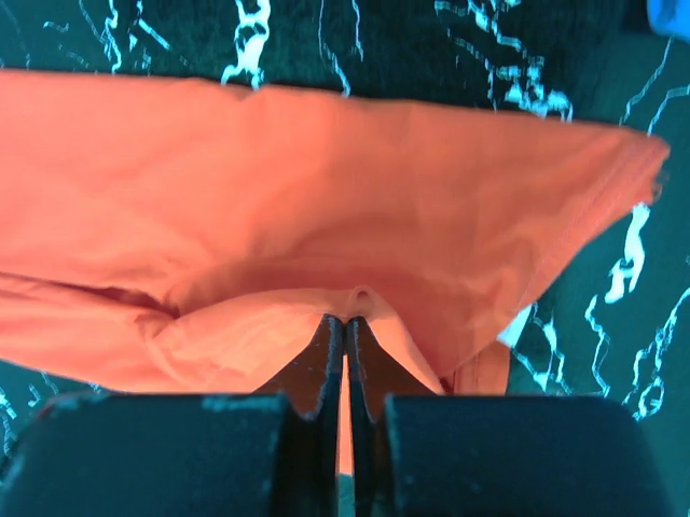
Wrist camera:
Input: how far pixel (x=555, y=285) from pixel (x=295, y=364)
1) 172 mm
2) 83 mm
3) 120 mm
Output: 1
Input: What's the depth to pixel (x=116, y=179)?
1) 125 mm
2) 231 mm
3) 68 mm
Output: 2
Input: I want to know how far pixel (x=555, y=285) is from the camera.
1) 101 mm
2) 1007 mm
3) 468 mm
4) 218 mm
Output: 4
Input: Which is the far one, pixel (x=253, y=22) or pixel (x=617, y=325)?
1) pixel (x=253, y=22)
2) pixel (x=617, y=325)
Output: 2
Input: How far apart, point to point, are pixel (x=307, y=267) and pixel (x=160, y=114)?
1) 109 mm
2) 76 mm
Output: 1
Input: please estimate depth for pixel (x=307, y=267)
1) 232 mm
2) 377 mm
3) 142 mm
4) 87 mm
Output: 1
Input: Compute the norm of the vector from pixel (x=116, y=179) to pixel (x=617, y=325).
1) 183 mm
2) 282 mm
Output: 2
